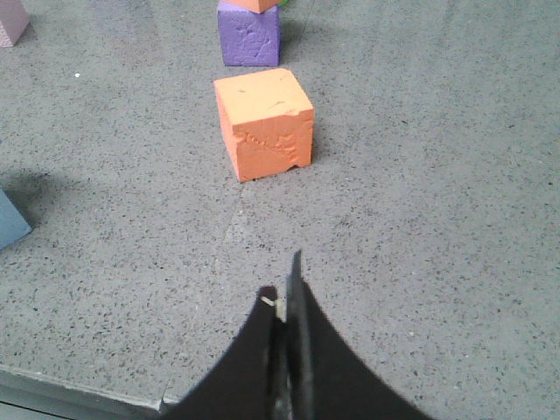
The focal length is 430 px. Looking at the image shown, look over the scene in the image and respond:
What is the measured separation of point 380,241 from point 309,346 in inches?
9.34

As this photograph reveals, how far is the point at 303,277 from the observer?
0.290 m

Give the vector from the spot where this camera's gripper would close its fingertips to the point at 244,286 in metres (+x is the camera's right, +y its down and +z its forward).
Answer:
(-0.025, 0.026, 0.171)

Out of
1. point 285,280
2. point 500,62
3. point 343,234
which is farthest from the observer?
point 500,62

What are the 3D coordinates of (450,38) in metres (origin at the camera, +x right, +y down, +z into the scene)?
(0.197, -0.183, 0.494)

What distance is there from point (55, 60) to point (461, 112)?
0.429 m

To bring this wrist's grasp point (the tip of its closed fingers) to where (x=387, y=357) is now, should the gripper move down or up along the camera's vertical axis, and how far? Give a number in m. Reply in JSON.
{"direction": "down", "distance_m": 0.060}

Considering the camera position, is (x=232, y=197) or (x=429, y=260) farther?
(x=232, y=197)

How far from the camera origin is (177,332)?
267mm

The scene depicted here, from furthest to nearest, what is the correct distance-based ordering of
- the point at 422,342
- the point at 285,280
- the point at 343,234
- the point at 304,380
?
the point at 343,234 → the point at 285,280 → the point at 422,342 → the point at 304,380

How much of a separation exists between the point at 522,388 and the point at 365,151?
0.675 ft

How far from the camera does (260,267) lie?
0.297 m

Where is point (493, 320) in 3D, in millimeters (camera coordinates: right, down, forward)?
(133, 74, 268)

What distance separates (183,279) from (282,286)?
67 mm

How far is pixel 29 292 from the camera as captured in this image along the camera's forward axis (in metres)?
0.289

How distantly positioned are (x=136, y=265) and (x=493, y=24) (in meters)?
0.484

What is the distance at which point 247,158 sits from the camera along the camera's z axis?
333 mm

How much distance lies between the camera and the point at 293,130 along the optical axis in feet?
1.074

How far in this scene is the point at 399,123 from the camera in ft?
1.299

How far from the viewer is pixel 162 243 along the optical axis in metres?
0.312

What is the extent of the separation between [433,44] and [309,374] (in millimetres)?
492

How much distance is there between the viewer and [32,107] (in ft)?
1.390

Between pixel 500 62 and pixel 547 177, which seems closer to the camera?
pixel 547 177

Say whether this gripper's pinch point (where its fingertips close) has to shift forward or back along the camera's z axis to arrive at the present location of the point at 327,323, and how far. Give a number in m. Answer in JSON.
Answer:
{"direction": "back", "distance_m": 0.026}

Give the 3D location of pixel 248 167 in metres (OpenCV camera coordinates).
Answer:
(-0.022, -0.026, 0.340)

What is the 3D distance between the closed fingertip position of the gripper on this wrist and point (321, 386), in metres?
0.047

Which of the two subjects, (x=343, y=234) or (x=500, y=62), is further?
(x=500, y=62)
